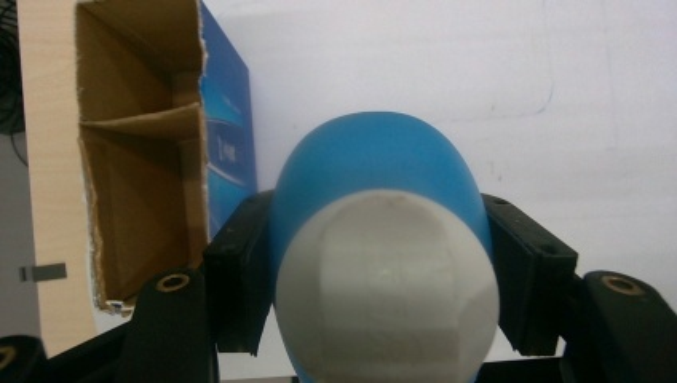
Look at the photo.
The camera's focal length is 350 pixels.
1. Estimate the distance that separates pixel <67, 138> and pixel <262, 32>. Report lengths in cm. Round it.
My estimate is 29 cm.
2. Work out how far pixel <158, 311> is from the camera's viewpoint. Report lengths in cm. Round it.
It's 6 cm away.
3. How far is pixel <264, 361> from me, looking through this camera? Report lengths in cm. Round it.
Close to 42 cm.
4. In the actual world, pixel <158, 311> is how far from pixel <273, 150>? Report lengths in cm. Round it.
Close to 38 cm.
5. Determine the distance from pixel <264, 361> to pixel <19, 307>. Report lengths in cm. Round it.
About 127 cm, straight-line.
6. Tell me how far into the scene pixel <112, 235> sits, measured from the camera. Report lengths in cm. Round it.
The camera is 28 cm from pixel <112, 235>.
